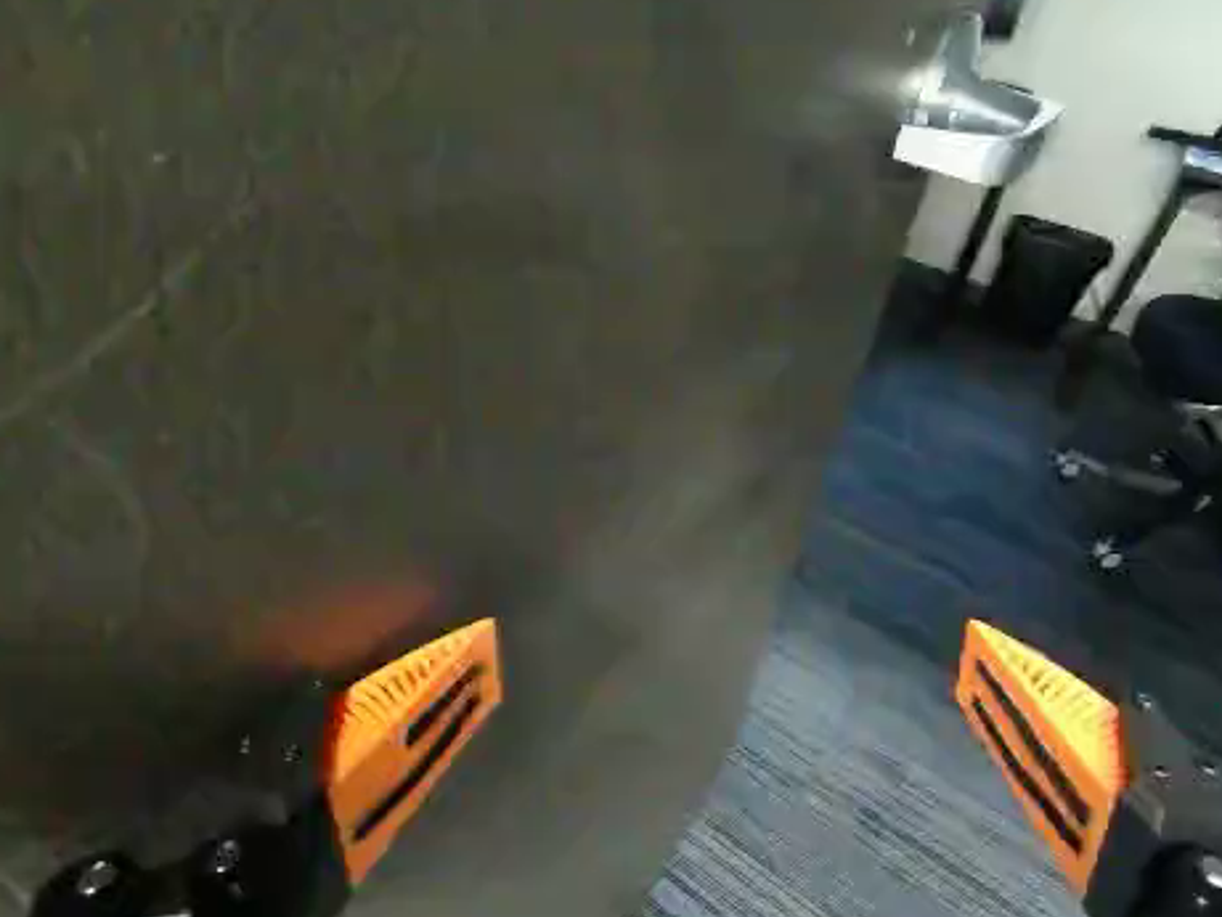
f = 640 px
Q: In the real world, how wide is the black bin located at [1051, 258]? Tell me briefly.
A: About 0.31 meters.
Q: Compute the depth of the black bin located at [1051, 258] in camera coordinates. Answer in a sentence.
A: It's about 2.30 meters away.
